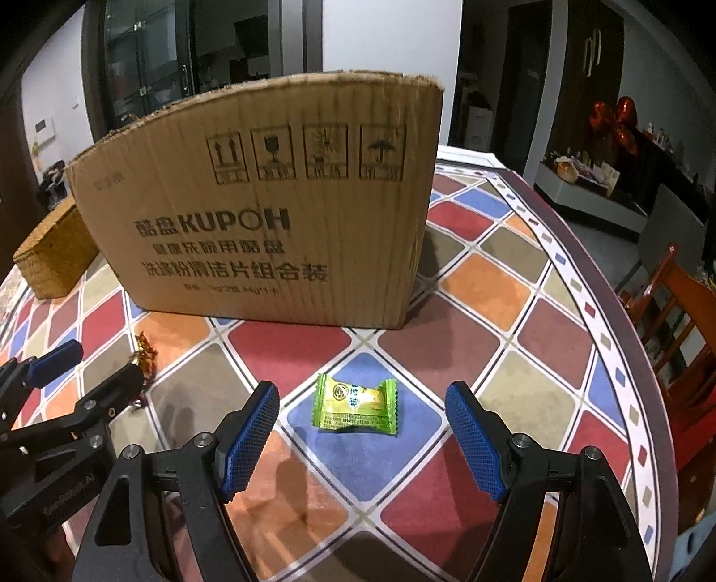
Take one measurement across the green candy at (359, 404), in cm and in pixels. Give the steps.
Real size ~ 4.5 cm
Edges: (313, 401), (396, 407)
Apparent size = sqrt((396 - 313)**2 + (407 - 401)**2) = 83 px
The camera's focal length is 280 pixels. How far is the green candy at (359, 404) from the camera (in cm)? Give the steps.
Distance from the camera = focal length * real size / apparent size = 280 * 4.5 / 83 = 15.2 cm
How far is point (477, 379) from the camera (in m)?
0.16
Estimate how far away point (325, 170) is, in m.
0.10
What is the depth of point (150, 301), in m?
0.18
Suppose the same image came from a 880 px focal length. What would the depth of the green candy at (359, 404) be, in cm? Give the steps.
Distance from the camera = focal length * real size / apparent size = 880 * 4.5 / 83 = 47.7 cm
